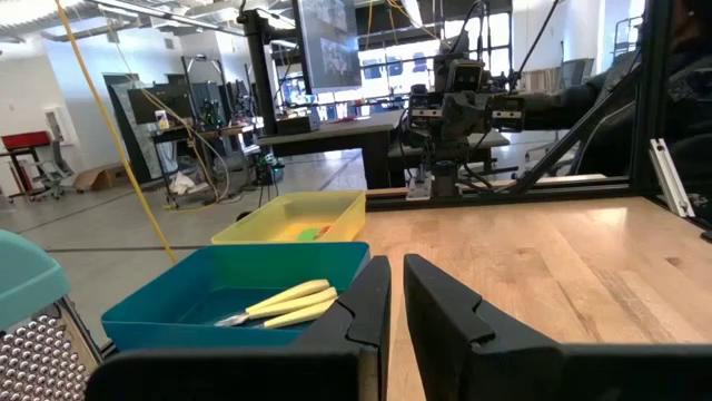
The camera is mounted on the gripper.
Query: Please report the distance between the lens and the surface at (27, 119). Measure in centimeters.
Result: 536.3 cm from the camera.
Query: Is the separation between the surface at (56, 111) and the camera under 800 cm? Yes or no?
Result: yes
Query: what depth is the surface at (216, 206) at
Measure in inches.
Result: Close to 167.7 in.
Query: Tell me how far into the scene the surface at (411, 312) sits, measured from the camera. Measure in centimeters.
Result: Close to 9.5 cm.
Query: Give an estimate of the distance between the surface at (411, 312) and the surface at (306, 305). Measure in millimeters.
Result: Somewhere around 353 mm.
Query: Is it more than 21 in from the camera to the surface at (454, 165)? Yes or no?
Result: yes
